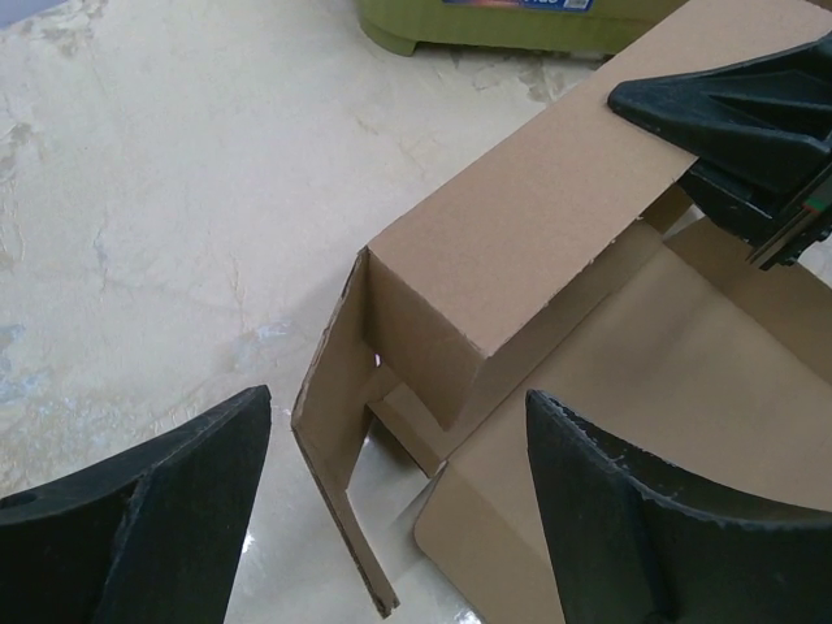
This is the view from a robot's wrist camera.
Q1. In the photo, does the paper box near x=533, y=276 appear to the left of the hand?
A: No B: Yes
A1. A

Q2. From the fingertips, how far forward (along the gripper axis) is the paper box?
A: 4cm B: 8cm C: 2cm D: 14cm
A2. A

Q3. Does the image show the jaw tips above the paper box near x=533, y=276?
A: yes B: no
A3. B

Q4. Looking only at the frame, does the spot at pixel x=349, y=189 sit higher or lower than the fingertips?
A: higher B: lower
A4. A

